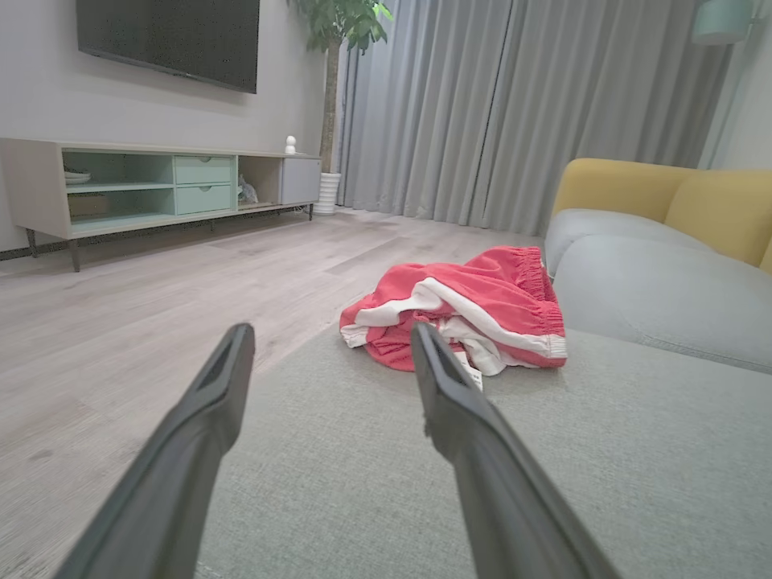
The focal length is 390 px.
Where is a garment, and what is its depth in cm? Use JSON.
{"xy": [487, 300], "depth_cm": 37.2}
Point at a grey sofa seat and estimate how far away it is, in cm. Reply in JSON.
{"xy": [666, 296], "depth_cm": 73.5}
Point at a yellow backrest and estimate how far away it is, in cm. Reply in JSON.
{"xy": [730, 203], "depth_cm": 157.2}
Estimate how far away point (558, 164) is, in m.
3.278
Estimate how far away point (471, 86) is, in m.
3.390
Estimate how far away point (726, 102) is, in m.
2.576
